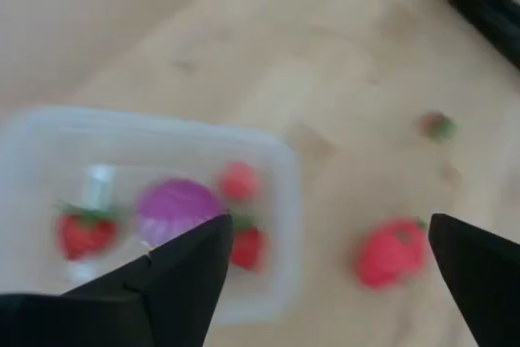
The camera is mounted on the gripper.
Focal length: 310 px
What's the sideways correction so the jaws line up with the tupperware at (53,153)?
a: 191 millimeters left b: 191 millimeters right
a: 191 millimeters left
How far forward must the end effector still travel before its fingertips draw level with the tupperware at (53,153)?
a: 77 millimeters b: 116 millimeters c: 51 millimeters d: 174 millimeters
b: 116 millimeters
